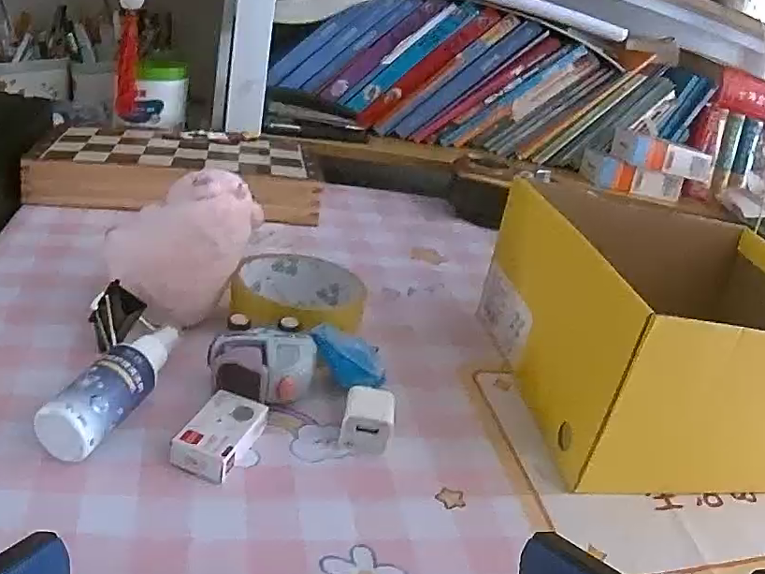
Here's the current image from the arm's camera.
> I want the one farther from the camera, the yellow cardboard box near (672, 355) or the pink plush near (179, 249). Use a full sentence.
Between the yellow cardboard box near (672, 355) and the pink plush near (179, 249), the greater distance from the camera belongs to the pink plush.
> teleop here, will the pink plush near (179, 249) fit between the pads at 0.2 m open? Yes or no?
Yes
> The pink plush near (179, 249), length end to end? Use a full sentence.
In the real world, the longest dimension of the pink plush near (179, 249) is about 0.097 m.
